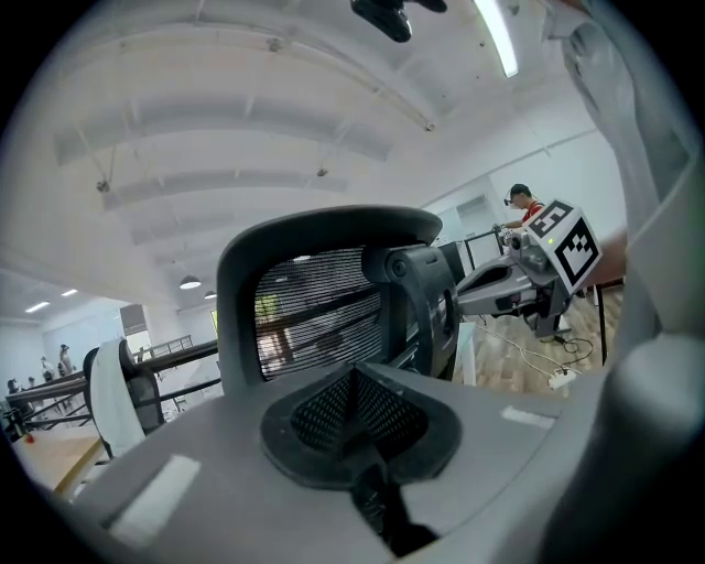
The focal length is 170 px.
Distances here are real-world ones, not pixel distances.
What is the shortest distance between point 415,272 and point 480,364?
1.94 metres

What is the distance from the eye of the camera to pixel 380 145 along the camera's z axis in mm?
2737

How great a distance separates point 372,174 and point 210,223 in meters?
4.12

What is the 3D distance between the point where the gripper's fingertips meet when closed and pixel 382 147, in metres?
3.91

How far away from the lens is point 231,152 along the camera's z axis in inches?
78.07

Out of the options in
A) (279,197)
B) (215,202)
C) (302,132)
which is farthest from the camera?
(279,197)

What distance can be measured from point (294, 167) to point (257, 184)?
87.0 cm

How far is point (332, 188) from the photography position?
146.79 inches

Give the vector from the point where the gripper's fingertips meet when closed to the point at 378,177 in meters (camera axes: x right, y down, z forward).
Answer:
(0.630, -2.620, 3.541)

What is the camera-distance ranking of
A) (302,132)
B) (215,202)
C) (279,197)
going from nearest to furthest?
1. (302,132)
2. (215,202)
3. (279,197)

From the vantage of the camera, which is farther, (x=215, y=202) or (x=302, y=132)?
(x=215, y=202)

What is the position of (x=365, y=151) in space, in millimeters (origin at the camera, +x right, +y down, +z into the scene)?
(256, -2625, 2809)

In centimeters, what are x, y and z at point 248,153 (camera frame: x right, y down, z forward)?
(-181.0, -224.5, 217.1)

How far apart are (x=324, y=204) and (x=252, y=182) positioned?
2.00m

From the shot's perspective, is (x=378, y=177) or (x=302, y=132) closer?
(x=302, y=132)

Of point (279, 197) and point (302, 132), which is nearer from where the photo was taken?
point (302, 132)

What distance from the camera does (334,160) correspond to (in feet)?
9.65

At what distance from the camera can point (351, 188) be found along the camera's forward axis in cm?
390.2

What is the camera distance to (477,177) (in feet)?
11.25

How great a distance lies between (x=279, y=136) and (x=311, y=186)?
1426 millimetres

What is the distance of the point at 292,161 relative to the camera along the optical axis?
2723 mm

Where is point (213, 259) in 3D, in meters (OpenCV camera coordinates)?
(-4.187, -0.688, 4.107)

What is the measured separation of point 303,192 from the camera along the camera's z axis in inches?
143.19

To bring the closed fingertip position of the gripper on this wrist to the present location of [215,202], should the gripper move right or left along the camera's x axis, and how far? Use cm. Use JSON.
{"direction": "left", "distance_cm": 296.5}

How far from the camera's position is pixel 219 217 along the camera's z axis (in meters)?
3.21

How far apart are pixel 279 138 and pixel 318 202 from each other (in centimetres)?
209.0
